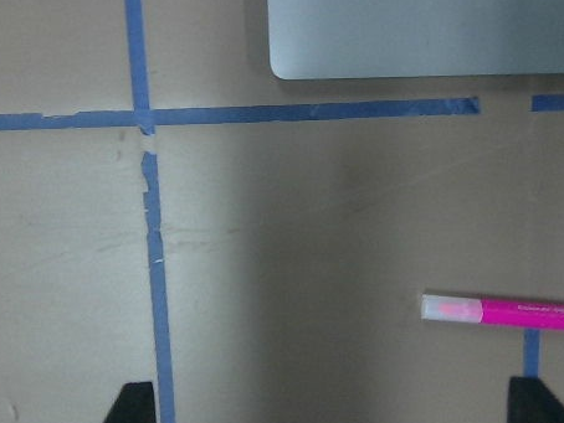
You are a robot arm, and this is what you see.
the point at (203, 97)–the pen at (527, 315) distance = 24.5 centimetres.
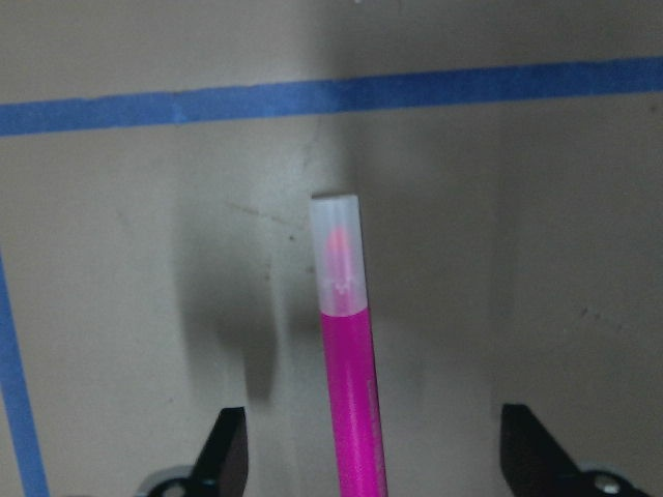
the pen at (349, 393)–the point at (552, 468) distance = 6.3 centimetres.
